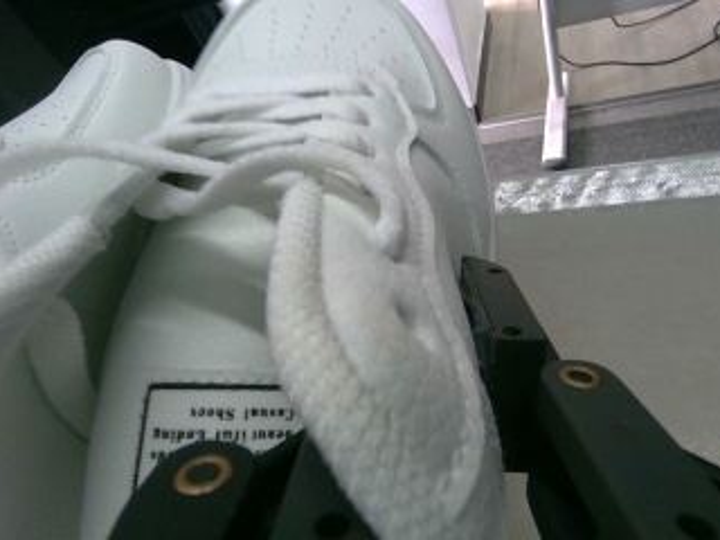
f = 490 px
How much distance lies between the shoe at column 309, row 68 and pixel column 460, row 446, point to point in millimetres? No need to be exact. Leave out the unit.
113
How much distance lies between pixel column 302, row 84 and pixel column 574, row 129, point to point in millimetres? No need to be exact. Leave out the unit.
1601
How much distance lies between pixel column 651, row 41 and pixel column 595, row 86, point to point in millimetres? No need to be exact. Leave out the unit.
302
